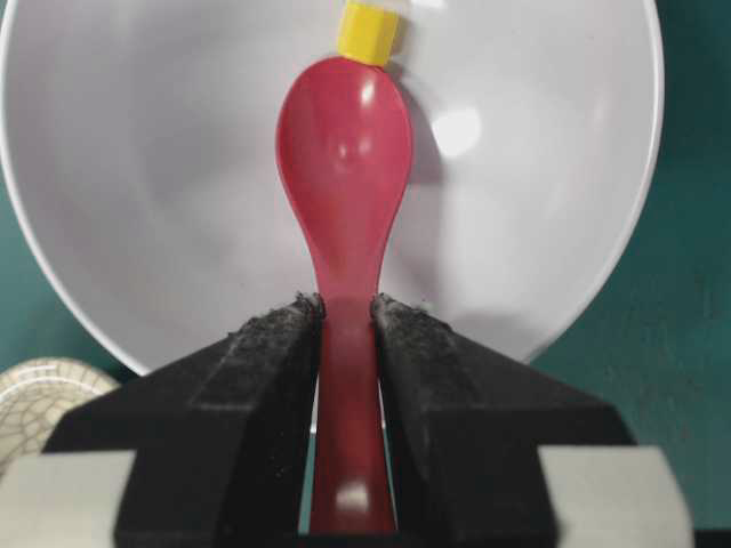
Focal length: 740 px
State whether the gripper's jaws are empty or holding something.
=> The gripper's jaws are holding the handle of a red spoon.
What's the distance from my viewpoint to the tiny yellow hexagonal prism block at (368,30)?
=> Depth: 20.1 centimetres.
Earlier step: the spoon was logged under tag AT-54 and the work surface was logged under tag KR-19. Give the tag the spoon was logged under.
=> AT-54
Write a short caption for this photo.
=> A gripper holds a red spoon over a white bowl, next to a small yellow block.
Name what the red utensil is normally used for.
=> Scooping, stirring or eating food
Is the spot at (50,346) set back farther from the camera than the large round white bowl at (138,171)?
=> yes
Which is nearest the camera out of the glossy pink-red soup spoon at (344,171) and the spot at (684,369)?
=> The glossy pink-red soup spoon at (344,171) is in front.
